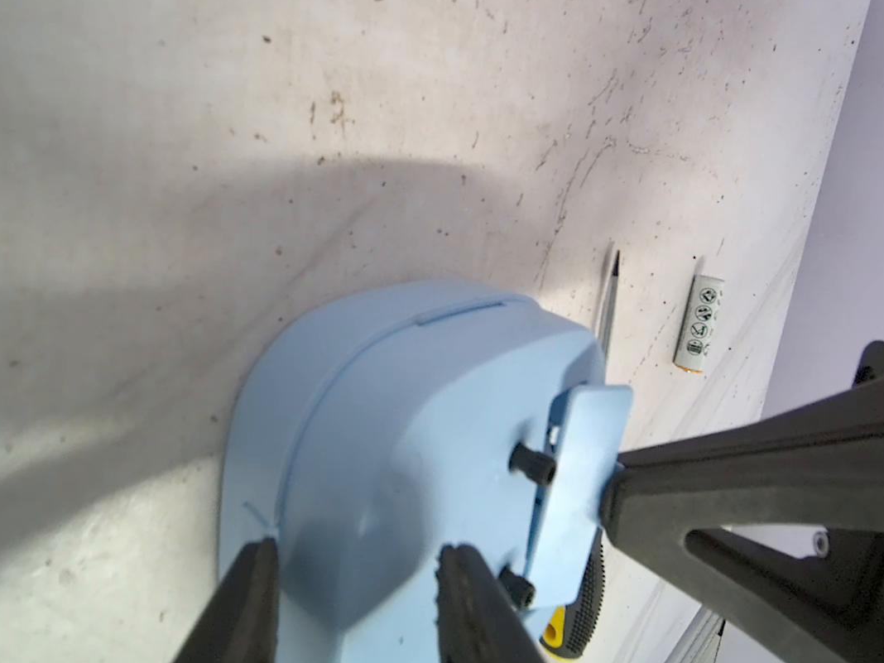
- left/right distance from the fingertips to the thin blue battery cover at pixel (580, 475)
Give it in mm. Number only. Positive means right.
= 49
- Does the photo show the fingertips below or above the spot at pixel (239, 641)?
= above
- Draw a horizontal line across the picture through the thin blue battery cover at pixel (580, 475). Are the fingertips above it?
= no
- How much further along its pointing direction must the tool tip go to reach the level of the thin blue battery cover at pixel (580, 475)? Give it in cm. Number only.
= 3.2
